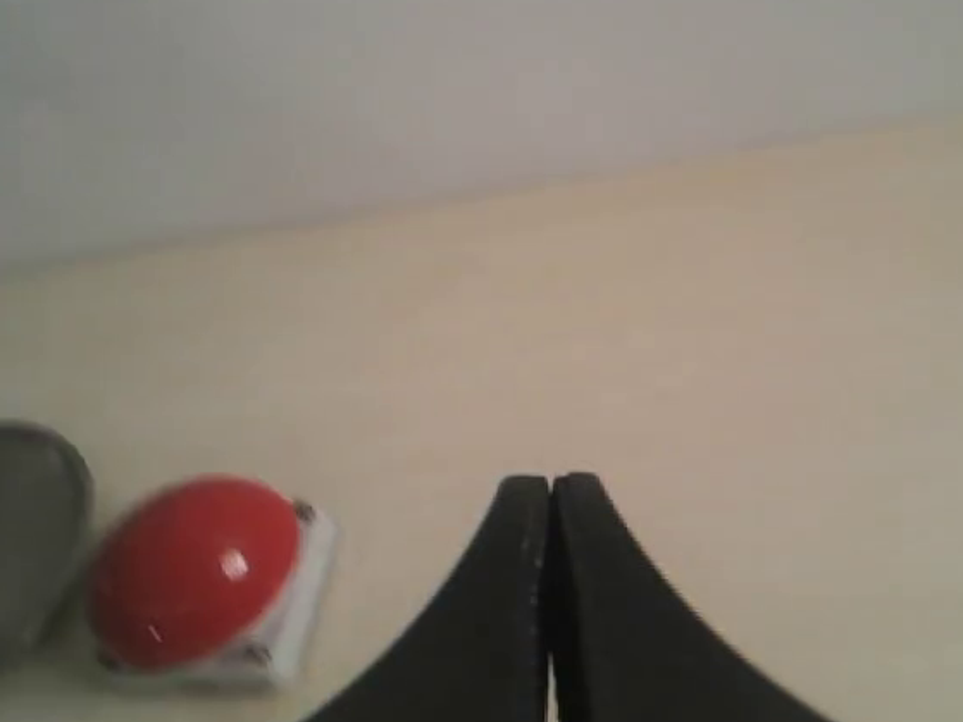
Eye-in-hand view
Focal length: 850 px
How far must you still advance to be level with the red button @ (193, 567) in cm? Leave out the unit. 19.1
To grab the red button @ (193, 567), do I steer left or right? left
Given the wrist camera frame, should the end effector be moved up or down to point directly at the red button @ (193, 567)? down
